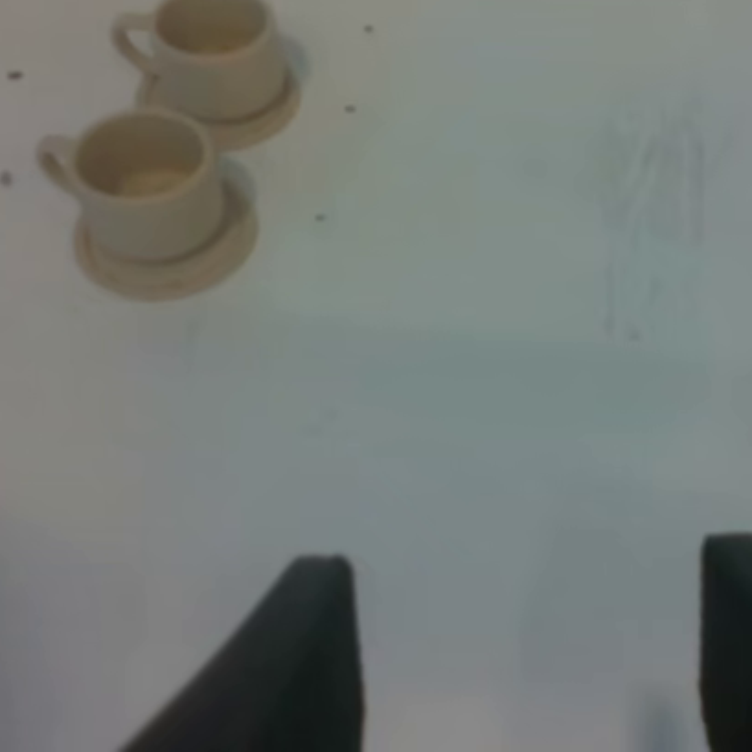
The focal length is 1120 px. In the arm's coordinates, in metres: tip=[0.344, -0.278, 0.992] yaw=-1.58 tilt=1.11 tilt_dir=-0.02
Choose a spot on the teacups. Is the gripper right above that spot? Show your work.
Teacups: pixel (146, 182)
Going straight down, the gripper lands: below the picture
Error right in the picture ~ -0.126 m
Error up in the picture ~ 0.294 m
Picture right, in the arm's axes = (cos(yaw), sin(yaw)) = (cos(-1.58), sin(-1.58)) = (-0.009, -1.000)
Picture up, in the arm's axes = (-sin(yaw), cos(yaw)) = (1.000, -0.009)
Move = error right * picture right + error up * picture up = -0.126 * (-0.009, -1.000) + 0.294 * (1.000, -0.009) = (0.295, 0.123) m
Target = tip + move = (0.344, -0.278) + (0.295, 0.123) = (0.639, -0.155) m
Length of the move = sqrt(0.295**2 + 0.123**2) = 0.320 m
Lined up (within 0.02 m)? 0.320 >= 0.02, so no
